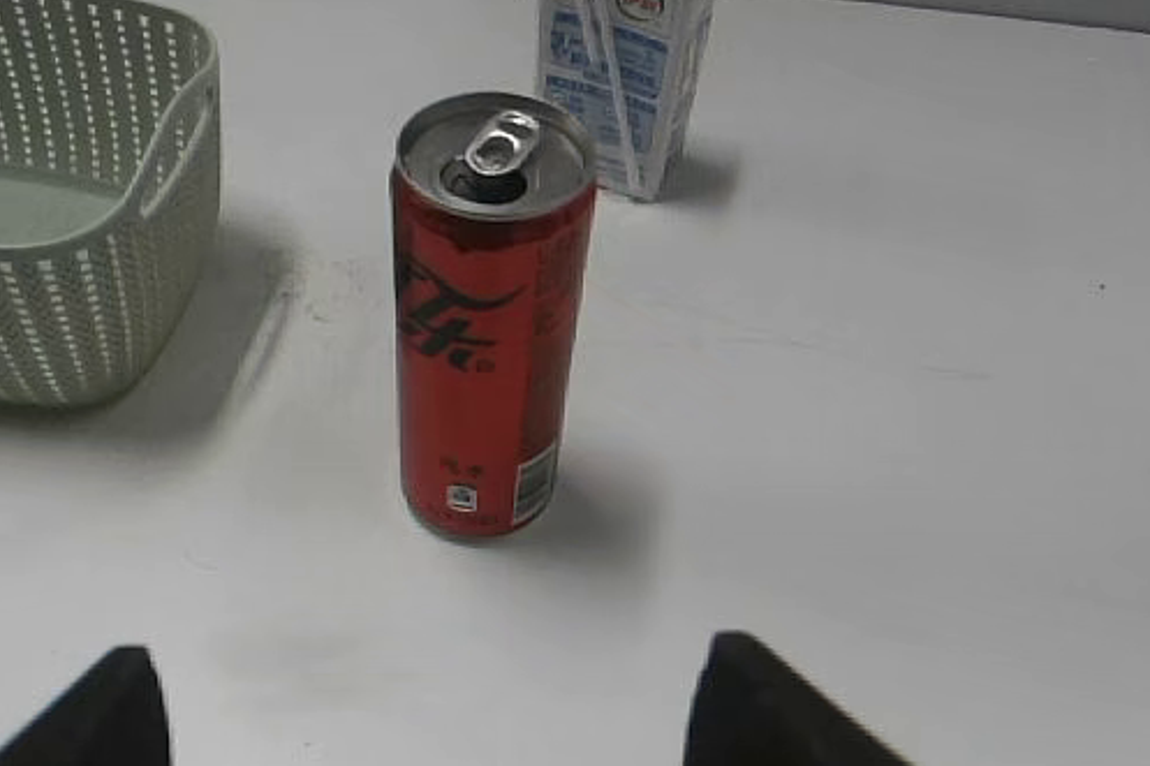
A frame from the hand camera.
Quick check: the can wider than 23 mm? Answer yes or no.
Yes.

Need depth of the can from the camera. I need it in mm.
289 mm.

